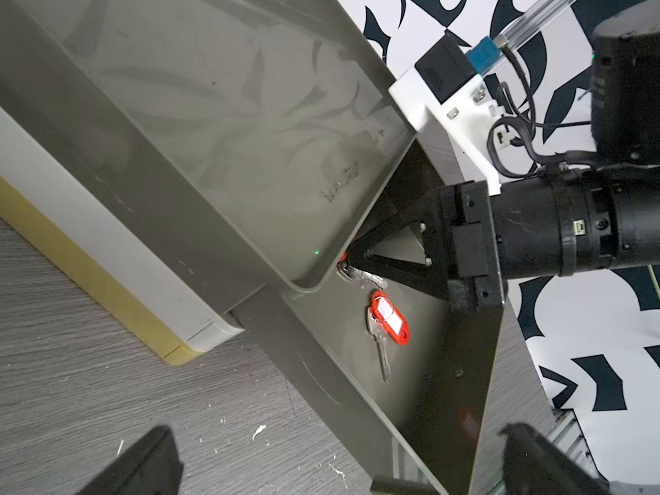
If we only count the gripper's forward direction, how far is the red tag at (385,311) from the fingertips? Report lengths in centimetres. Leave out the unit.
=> 15.7
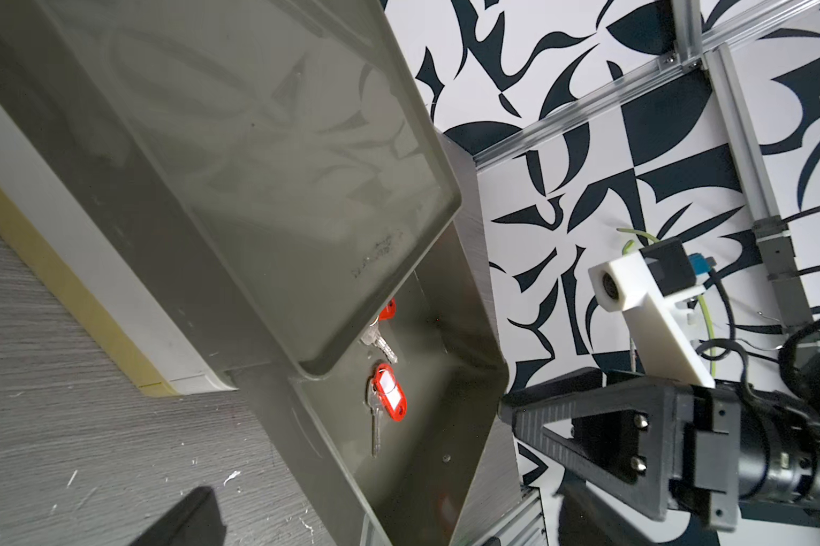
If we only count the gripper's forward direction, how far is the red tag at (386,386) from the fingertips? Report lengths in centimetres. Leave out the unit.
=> 15.3
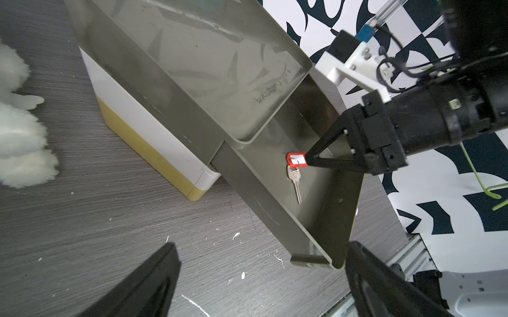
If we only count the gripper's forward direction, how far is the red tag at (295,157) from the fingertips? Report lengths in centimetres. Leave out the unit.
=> 16.6
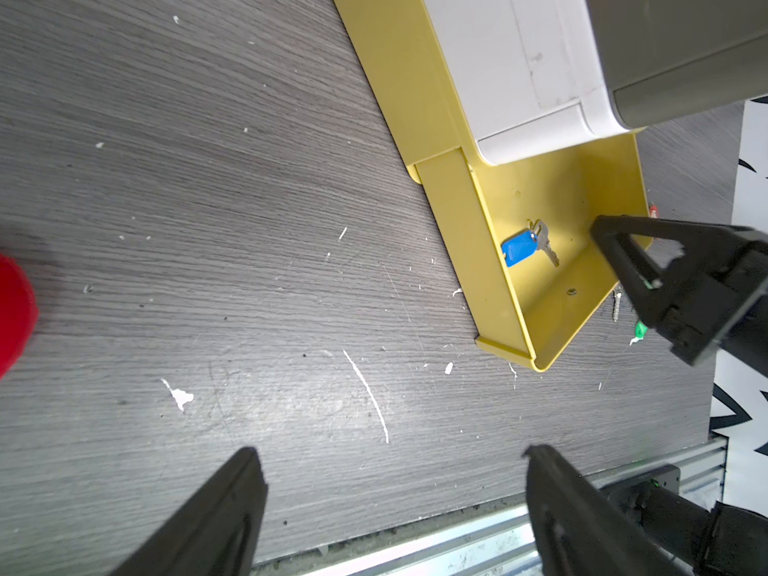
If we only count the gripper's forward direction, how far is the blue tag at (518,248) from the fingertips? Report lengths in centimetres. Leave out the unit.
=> 22.7
